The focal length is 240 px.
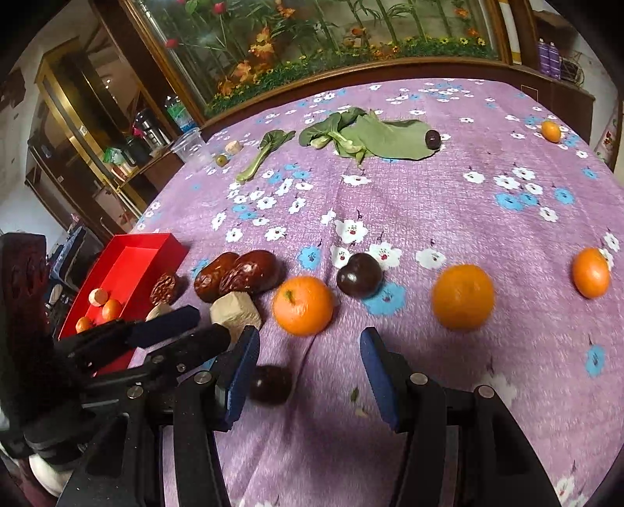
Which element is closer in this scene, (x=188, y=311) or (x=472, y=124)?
(x=188, y=311)

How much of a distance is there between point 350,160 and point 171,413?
27.1cm

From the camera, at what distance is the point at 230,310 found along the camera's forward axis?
145 millimetres

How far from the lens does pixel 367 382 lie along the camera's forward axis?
11.8 centimetres

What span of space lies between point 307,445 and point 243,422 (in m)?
0.044

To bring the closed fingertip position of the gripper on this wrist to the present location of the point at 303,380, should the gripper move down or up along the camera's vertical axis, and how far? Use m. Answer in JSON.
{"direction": "down", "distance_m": 0.029}

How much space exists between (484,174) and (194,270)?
31.2cm

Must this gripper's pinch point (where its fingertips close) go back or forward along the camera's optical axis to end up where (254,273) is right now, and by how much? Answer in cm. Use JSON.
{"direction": "forward", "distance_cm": 3.4}

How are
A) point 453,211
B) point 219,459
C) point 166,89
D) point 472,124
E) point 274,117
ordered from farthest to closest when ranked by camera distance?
point 166,89 → point 274,117 → point 472,124 → point 453,211 → point 219,459

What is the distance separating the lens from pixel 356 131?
266 mm

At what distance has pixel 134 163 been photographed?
1.275 metres

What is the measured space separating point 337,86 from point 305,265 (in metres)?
1.177

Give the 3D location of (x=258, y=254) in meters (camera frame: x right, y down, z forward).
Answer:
(-0.035, -0.011, 0.168)

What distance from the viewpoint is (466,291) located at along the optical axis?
98 millimetres

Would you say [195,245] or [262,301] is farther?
[195,245]

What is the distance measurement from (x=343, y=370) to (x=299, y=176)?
215 millimetres

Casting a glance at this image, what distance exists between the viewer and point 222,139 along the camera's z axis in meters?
0.557

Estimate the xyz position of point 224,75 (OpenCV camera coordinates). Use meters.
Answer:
(-0.489, -1.123, 0.986)

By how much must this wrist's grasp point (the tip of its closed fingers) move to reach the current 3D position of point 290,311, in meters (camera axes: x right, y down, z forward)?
(-0.011, -0.013, 0.001)

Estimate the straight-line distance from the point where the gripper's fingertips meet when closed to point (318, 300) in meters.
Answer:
0.020

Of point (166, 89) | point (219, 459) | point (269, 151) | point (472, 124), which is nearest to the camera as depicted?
point (219, 459)

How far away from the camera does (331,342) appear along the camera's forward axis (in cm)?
13.9

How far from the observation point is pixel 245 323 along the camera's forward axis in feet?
0.489

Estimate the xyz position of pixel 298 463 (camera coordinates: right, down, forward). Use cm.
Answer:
(-0.6, 10.6, 9.9)

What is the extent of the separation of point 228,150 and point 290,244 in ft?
1.097

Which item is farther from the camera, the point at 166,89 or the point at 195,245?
the point at 166,89

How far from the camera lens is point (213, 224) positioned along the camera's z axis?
0.890ft
